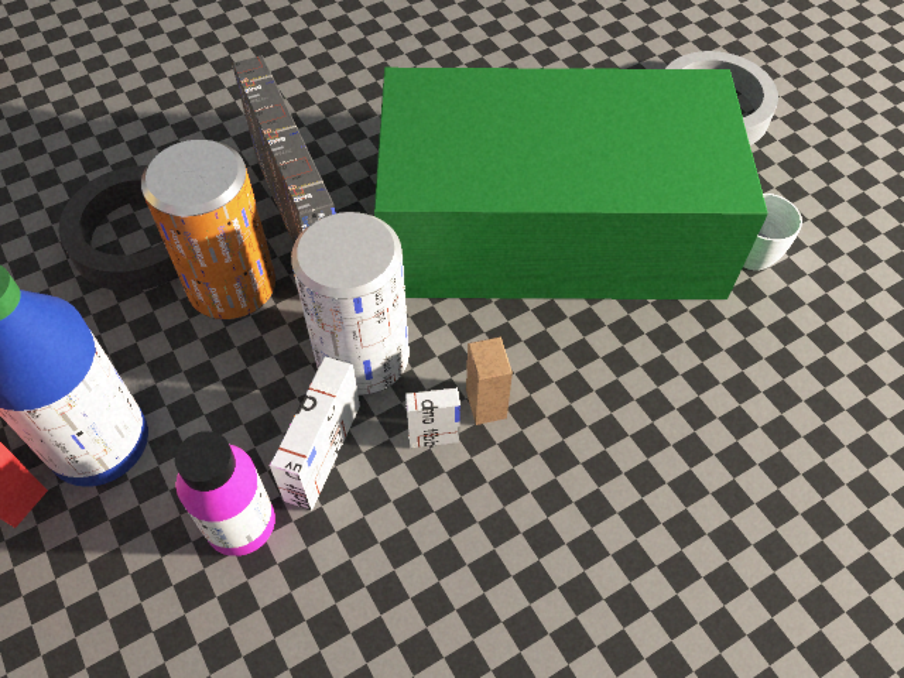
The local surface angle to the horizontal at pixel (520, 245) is 90°.
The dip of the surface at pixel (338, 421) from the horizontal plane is 90°.
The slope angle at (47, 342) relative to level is 60°.
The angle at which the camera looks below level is 57°.
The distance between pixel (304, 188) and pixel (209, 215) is 7cm.
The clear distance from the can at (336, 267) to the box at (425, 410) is 4cm.
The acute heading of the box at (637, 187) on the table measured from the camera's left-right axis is 0°.
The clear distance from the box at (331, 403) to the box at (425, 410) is 4cm.
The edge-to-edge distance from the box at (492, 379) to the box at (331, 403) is 7cm.
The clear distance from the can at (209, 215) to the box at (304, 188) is 2cm.
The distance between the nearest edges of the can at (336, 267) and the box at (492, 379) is 5cm.
